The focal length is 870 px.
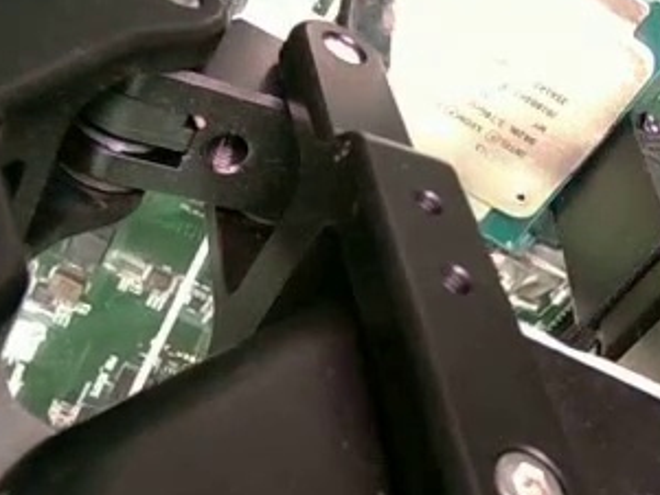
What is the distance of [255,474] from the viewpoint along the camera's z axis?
0.217ft

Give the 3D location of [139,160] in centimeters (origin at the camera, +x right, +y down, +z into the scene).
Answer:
(-2.3, -1.1, 10.9)

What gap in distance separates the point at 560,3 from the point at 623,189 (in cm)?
3.2

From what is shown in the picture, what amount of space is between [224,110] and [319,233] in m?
0.02

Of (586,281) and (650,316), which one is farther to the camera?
(586,281)

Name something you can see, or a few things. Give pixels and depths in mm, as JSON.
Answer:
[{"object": "cpu", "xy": [511, 29], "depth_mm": 135}]

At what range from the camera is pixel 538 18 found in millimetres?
134

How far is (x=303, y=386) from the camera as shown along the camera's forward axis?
75mm

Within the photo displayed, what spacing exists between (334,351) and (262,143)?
0.135 ft

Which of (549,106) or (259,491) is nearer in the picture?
(259,491)

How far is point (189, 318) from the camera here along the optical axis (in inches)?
7.75

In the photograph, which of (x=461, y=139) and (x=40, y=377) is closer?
(x=461, y=139)

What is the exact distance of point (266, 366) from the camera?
7.6 cm

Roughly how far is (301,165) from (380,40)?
0.101 ft

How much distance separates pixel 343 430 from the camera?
7.3cm

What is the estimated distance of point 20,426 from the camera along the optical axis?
71 mm

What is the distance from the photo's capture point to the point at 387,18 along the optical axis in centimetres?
13.1

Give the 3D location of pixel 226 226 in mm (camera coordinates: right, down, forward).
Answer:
(-14, -3, 122)
